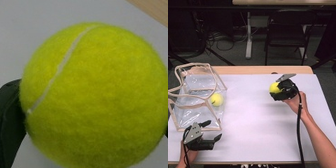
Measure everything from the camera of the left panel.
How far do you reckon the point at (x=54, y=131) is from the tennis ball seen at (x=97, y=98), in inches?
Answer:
0.8 inches
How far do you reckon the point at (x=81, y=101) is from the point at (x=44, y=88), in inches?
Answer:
0.5 inches
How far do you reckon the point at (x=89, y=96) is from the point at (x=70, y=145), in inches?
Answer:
0.7 inches
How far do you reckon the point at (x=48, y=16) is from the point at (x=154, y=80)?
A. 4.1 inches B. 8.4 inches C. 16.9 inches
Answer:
B
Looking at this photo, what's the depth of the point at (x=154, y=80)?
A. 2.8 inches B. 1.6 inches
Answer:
A
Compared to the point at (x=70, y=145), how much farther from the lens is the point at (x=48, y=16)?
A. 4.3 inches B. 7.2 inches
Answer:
B
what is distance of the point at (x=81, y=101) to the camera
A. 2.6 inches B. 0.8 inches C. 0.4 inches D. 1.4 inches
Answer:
A
